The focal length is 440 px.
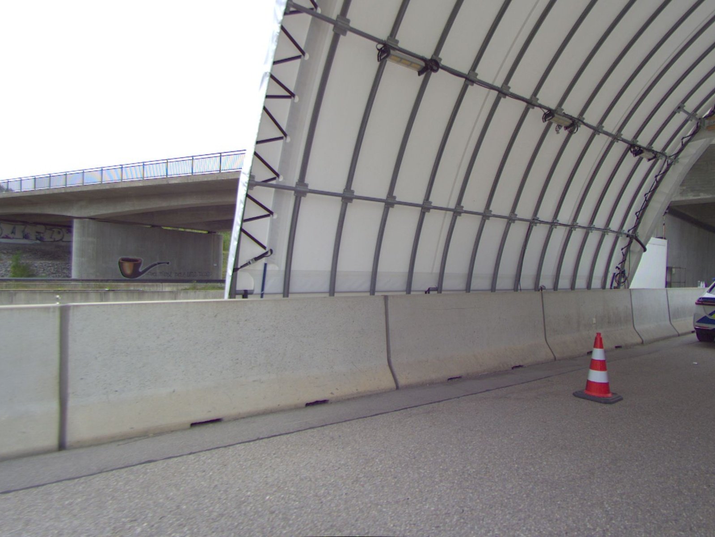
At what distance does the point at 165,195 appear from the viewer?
32.7 metres

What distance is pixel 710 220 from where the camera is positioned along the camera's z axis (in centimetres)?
2204

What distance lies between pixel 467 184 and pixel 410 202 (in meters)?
1.11

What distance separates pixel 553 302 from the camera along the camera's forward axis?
7.94m

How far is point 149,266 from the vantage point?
40.8m

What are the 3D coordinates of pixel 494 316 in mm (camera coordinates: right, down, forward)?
(2177, 734, 6974)

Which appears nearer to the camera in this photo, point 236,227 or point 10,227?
point 236,227

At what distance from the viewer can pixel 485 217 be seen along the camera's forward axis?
24.6 feet

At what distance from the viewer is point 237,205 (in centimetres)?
486

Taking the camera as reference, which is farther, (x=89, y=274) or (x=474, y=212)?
(x=89, y=274)

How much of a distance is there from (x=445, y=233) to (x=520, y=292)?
1634 millimetres

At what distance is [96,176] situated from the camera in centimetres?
3367

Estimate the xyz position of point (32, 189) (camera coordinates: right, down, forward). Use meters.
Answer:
(-28.14, -6.58, 37.99)

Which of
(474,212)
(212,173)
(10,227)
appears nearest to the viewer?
(474,212)

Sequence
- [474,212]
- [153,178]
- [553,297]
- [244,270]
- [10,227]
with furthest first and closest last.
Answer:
[10,227], [153,178], [553,297], [474,212], [244,270]

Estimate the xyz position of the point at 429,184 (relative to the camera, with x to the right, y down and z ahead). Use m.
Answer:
(1.07, -1.19, 6.55)

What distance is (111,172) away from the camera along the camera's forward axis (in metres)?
32.6

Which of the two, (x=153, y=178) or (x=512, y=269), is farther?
(x=153, y=178)

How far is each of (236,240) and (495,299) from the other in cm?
421

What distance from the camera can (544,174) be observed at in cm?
800

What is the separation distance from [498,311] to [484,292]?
405 mm

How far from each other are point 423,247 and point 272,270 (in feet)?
8.35

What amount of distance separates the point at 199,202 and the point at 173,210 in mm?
10479
